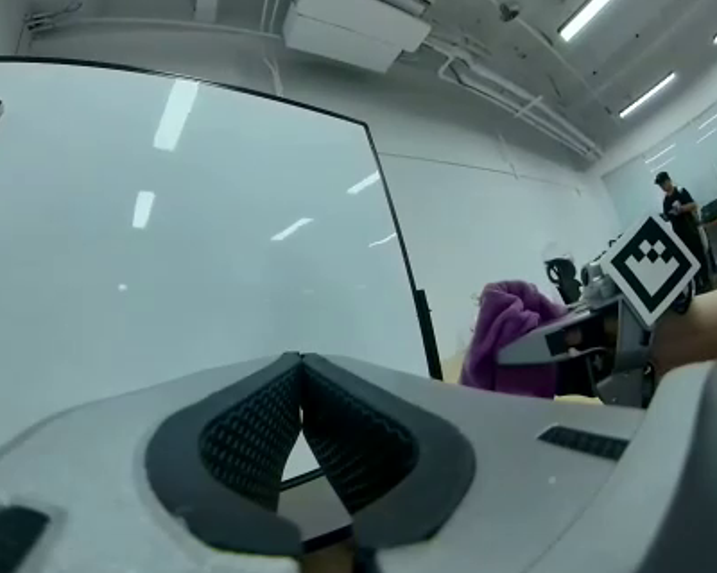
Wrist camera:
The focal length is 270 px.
Looking at this photo, is the spot at pixel [445, 72] or the spot at pixel [289, 470] farther from where the picture was taken? The spot at pixel [445, 72]
distance from camera to the spot at pixel [180, 33], in inches? Approximately 40.8 inches
the depth at the spot at pixel [162, 85], in inches? Approximately 15.4 inches
The spot at pixel [348, 144] is how far from the camera, in inches? Approximately 28.8 inches
Looking at this photo, what's the depth of the spot at pixel [201, 324], in inches? Approximately 16.1 inches
How far into the scene is the spot at pixel [466, 303], counting from the camera, in inches? Approximately 74.9 inches
